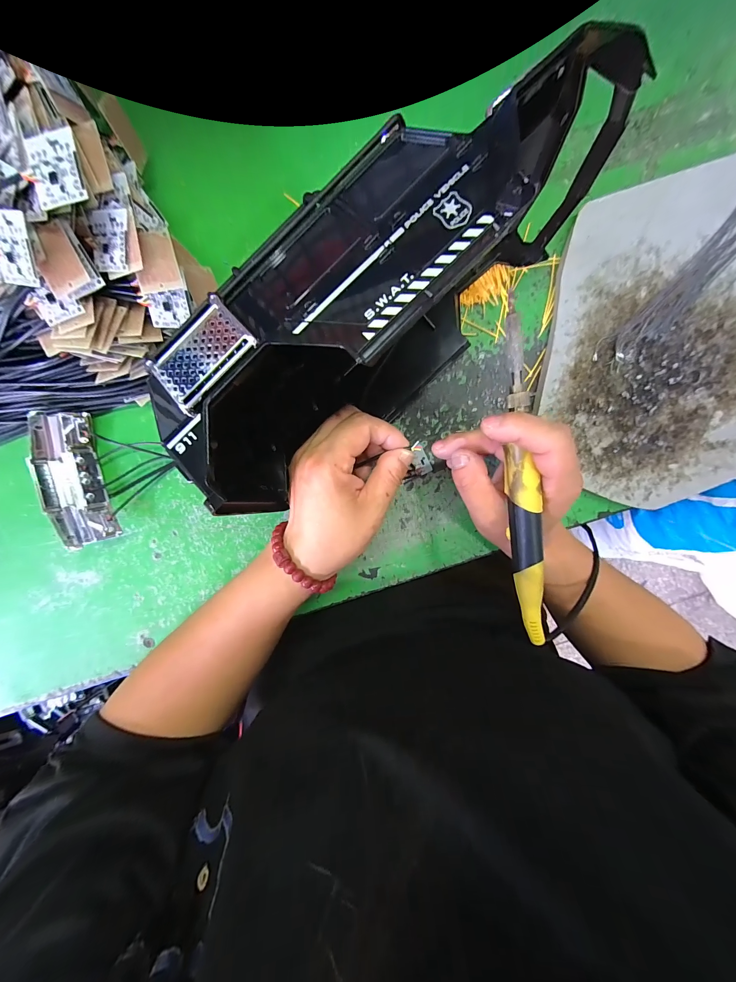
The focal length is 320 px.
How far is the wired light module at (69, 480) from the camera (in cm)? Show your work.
Endpoints: (42, 412), (80, 548)
Real span ~ 10.8 cm
Span in pixels = sqrt((80 - 42)**2 + (548 - 412)**2) = 141 px
Depth = focal length * real span / span in pixels = 320 * 10.8 / 141 = 24.5 cm
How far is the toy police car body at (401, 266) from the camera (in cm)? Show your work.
Endpoints: (183, 475), (635, 26)
Real span ~ 39.5 cm
Span in pixels = sqrt((635 - 183)**2 + (475 - 26)**2) = 637 px
Depth = focal length * real span / span in pixels = 320 * 39.5 / 637 = 19.8 cm
